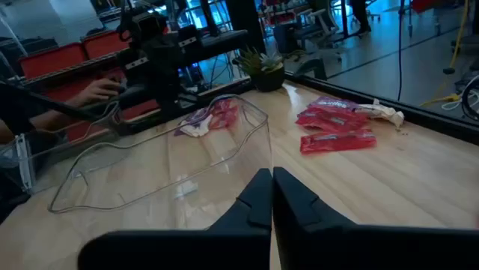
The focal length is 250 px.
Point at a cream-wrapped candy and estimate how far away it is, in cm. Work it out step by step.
Position in the image: (376, 111)
Opposite edges: (363, 104), (403, 120)
Apparent span = sqrt((403 - 363)^2 + (120 - 104)^2) = 43 px
Real span: about 7.0 cm
Distance from the camera = focal length * real span / apparent span = 250 * 7.0 / 43 = 40.7 cm
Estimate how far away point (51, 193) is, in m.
0.516
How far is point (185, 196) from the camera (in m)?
0.377
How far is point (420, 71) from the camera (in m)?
2.755
